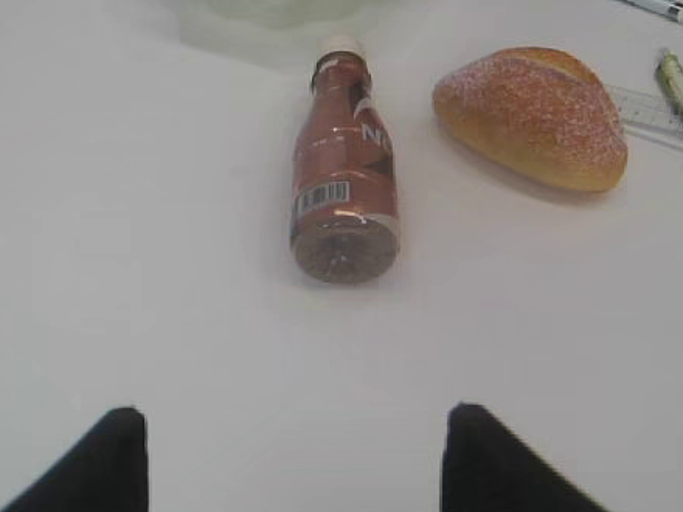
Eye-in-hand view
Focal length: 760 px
| the ruler separation from fingertips | 17.2 in |
